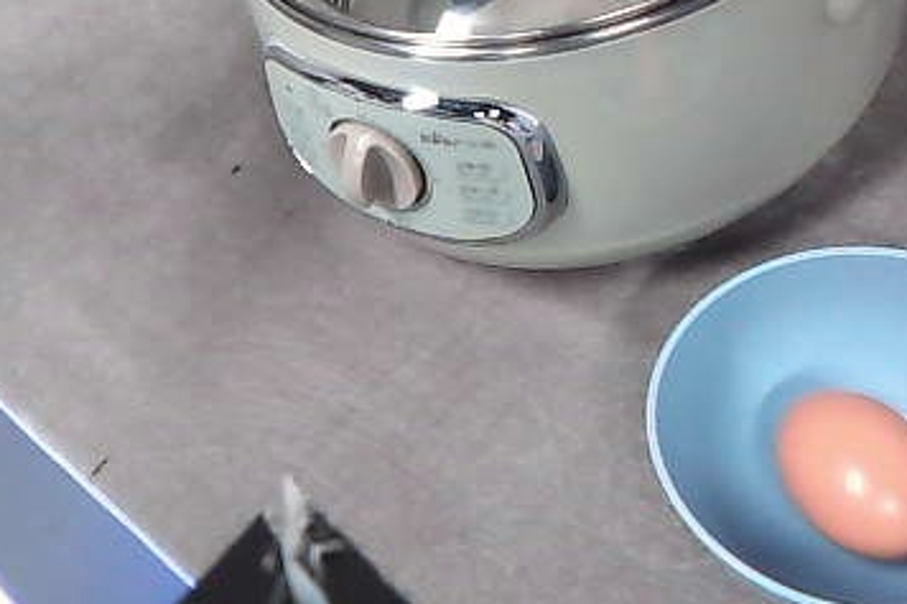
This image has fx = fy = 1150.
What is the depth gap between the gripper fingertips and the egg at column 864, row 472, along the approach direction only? 0.197 m
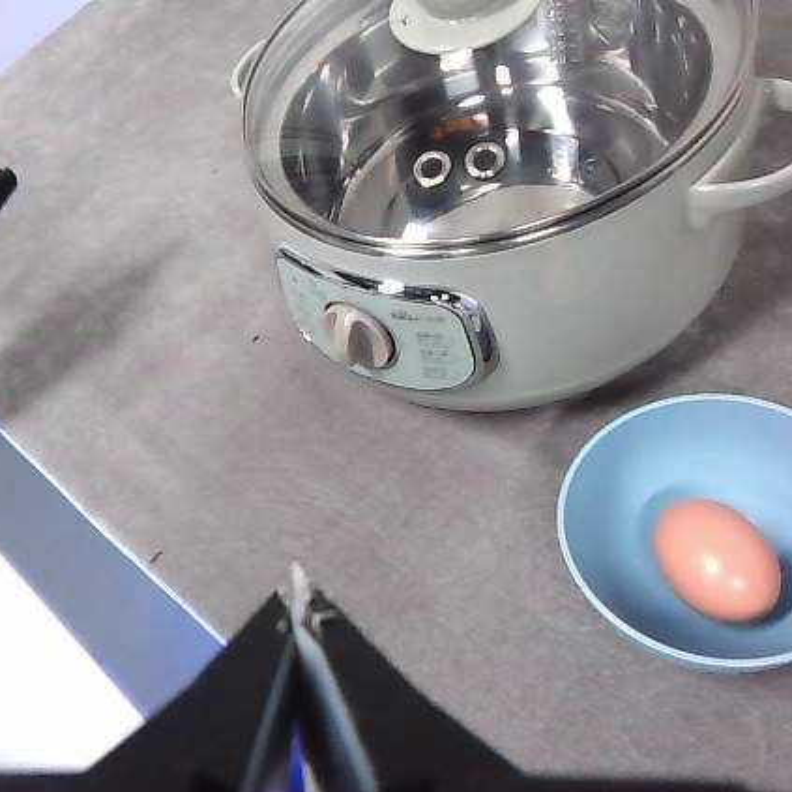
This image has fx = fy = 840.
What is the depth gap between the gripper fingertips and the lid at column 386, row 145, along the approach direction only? 0.396 m
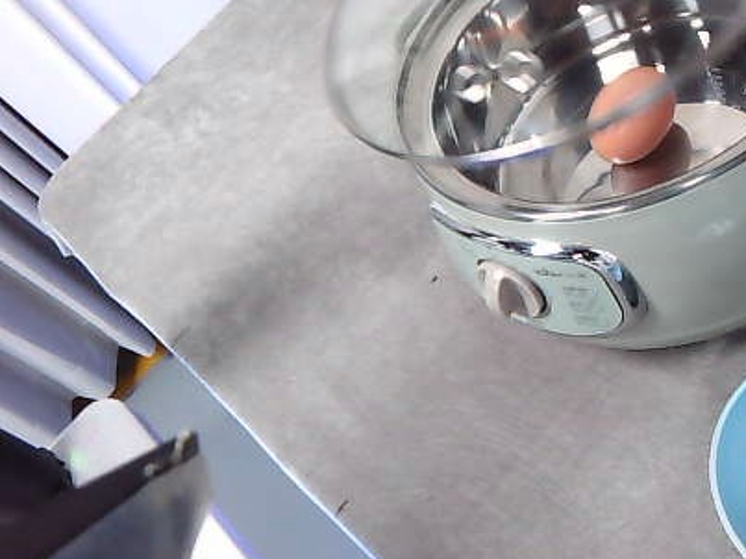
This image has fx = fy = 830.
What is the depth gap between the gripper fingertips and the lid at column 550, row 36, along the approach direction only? 0.389 m
